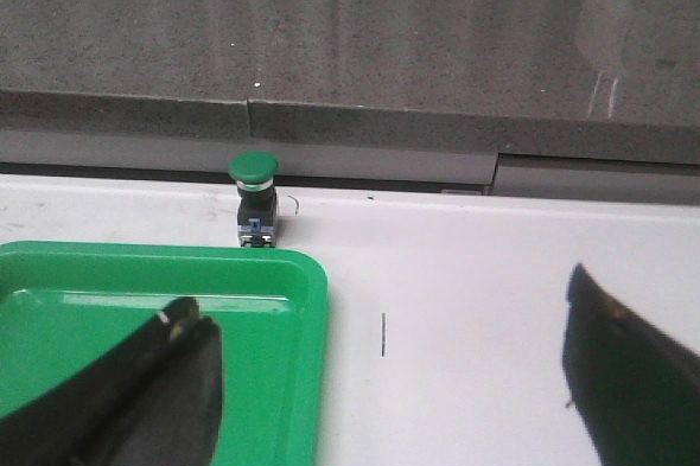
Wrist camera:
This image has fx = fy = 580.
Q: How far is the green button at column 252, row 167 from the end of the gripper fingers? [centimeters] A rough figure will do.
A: 36
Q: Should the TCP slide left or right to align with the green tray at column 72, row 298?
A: left
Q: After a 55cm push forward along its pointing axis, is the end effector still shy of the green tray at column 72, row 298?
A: no
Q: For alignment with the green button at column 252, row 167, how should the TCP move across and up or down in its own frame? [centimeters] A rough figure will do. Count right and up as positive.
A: -10, -8
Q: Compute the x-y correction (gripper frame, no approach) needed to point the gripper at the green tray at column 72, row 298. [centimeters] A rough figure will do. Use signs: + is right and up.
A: -23, -17
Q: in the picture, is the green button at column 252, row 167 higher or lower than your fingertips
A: higher
